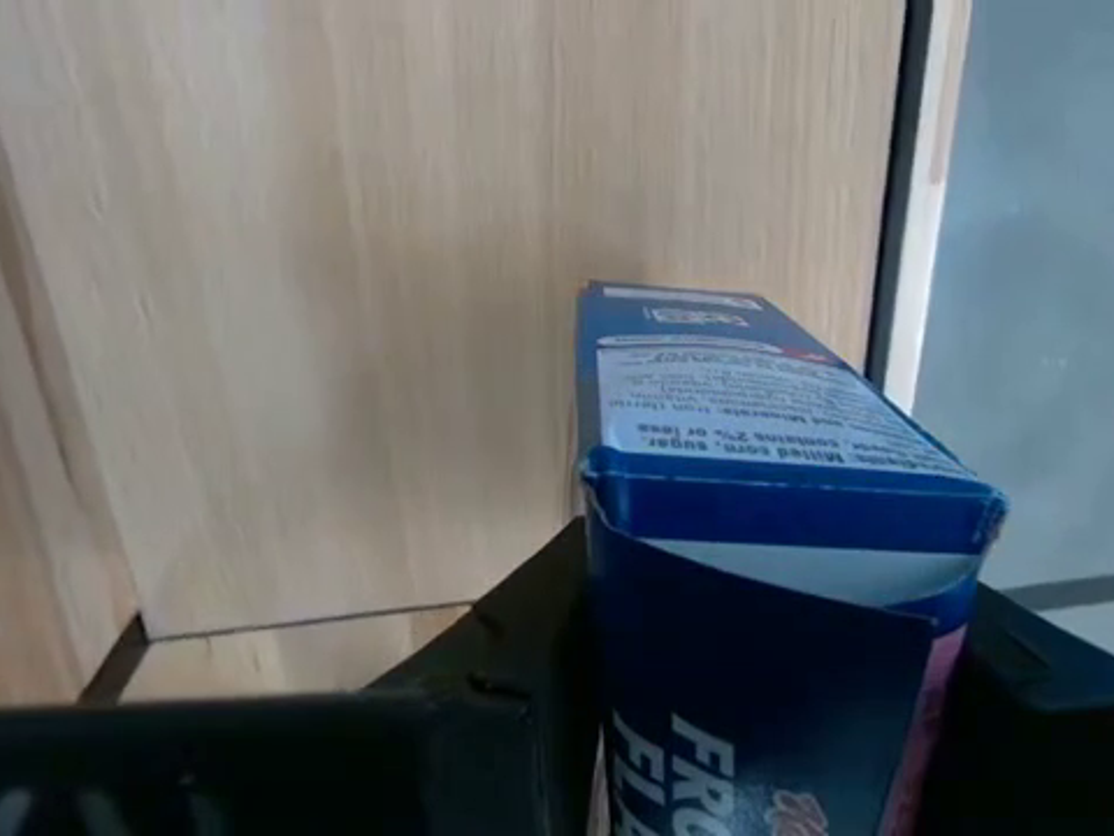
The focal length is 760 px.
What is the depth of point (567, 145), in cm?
17.0
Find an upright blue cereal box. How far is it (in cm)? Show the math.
Pixel: (771, 591)
Endpoints: (590, 559), (982, 559)
Size in pixels = 982 - 590 = 392 px
Physical size ≈ 3.6 cm
Depth = focal length · physical size / size in pixels = 760 · 3.6 / 392 = 7.0 cm
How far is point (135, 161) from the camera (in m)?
0.152
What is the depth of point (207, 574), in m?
0.188
